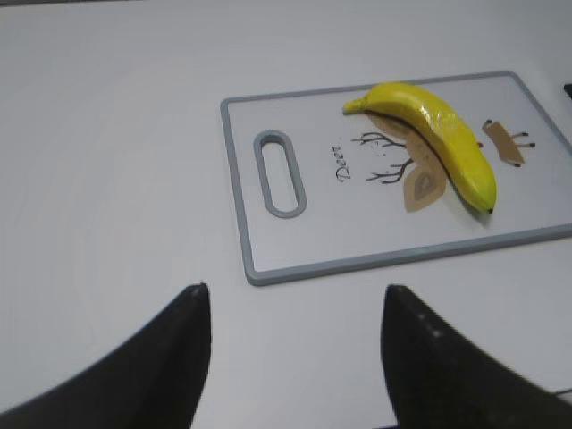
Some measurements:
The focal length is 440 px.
Quick check: fingertips to the grey-rimmed board at (259, 241), along the approach axis, how far?
A) 452 mm
B) 255 mm
Answer: B) 255 mm
need to line the fingers up with the grey-rimmed board at (259, 241), which way, left or right?
A) left
B) right
Answer: A) left
